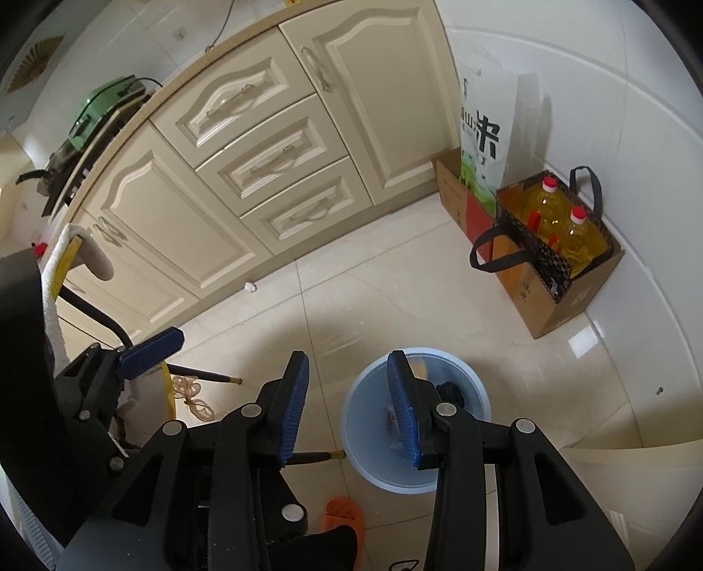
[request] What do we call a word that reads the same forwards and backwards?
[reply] A word that reads the same in both directions is called a palindrome.
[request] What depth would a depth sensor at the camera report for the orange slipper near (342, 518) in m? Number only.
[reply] 0.482
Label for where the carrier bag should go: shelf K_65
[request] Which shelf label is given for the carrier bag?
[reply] Shelf K_65.
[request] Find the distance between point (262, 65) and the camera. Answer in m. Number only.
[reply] 0.450
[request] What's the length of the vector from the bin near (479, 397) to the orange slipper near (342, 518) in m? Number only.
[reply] 0.463
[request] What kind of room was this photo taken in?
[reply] A kitchen with a tiled floor.
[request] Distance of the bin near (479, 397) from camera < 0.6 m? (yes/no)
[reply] Yes
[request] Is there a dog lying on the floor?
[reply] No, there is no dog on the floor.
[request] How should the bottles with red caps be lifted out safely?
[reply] Grip each bottle firmly around its body and keep it upright so it doesn't slip or spill.
